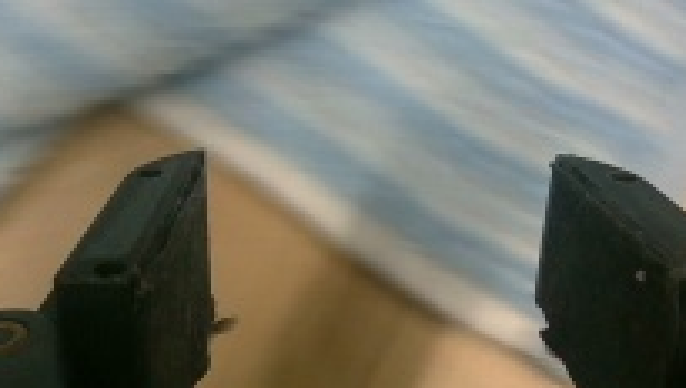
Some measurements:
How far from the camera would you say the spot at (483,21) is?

16.3cm or so.

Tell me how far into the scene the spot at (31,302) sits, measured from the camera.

15.8cm or so.

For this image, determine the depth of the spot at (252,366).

15.7cm.

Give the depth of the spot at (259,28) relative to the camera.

The depth is 16.3cm.

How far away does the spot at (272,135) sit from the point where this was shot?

Depth: 16.1cm.

